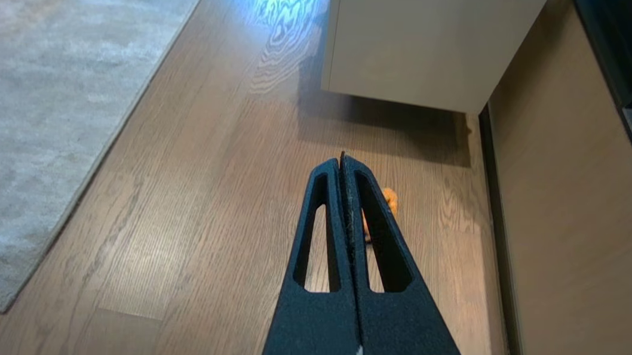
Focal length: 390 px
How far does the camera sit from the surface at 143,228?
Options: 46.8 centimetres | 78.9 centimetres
78.9 centimetres
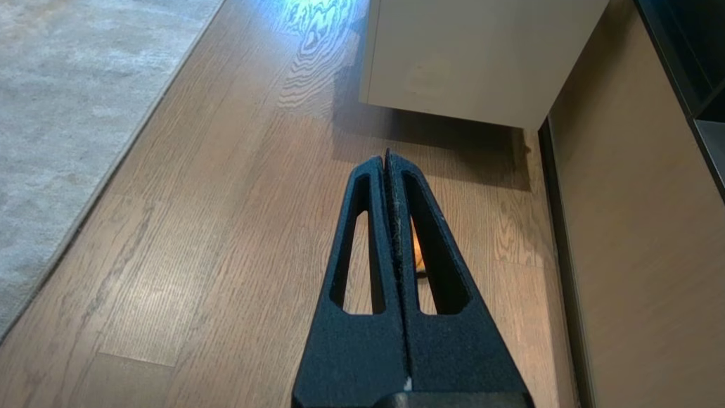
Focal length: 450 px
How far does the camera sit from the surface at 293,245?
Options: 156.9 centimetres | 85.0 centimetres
85.0 centimetres
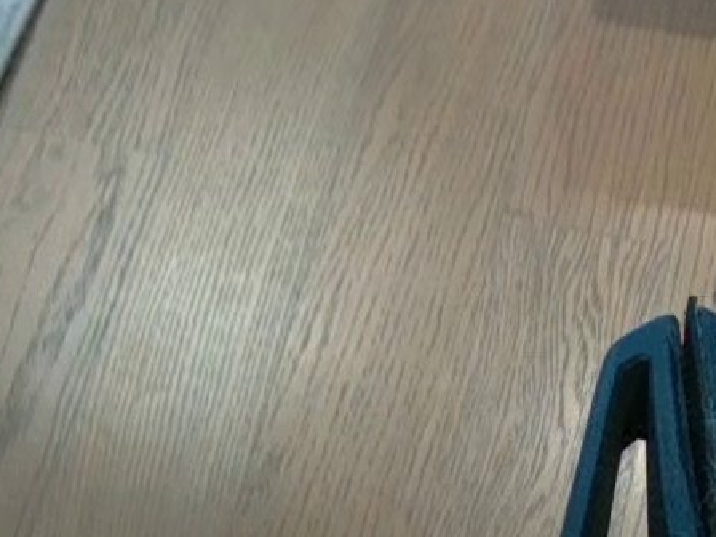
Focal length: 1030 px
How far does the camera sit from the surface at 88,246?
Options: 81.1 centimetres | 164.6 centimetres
81.1 centimetres
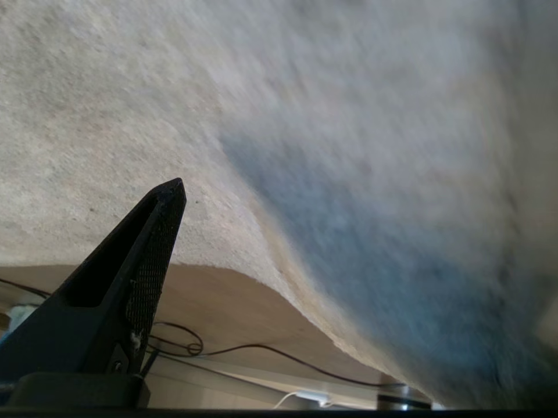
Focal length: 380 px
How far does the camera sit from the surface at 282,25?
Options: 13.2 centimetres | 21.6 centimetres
13.2 centimetres
